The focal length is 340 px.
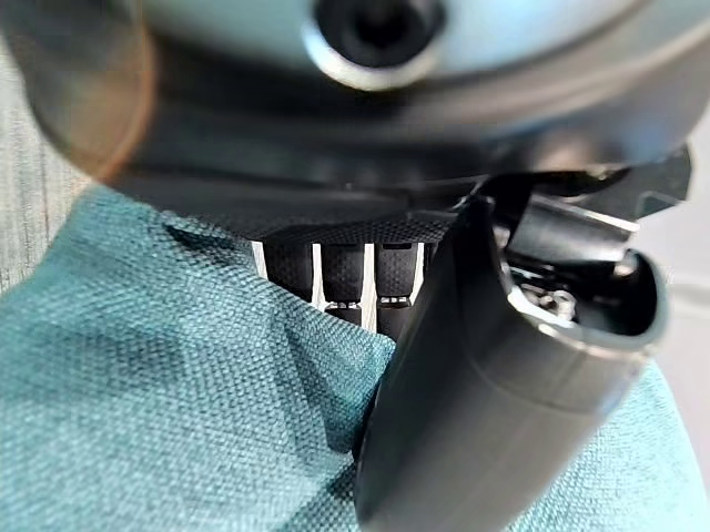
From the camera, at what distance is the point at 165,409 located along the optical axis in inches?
3.09

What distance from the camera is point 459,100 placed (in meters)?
0.046

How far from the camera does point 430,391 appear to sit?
6.7 centimetres

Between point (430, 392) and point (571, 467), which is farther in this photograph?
point (571, 467)

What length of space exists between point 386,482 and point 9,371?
0.090 metres

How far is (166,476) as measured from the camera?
74 mm

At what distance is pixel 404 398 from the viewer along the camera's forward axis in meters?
0.074

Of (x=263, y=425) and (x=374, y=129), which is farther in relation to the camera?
(x=263, y=425)

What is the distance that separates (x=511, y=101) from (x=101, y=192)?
4.47 inches

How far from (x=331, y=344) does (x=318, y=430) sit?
0.068ft

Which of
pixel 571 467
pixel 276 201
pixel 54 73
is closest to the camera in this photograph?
pixel 54 73

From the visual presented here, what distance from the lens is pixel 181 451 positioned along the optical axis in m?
0.076

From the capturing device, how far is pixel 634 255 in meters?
0.062

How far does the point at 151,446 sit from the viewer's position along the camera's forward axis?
0.075 m

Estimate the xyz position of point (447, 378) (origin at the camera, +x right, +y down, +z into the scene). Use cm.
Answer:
(1.5, 1.9, 6.4)

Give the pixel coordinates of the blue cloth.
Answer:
(168, 410)

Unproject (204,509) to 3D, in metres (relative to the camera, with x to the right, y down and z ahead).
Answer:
(-0.037, 0.051, 0.074)

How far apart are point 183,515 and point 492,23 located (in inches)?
4.04
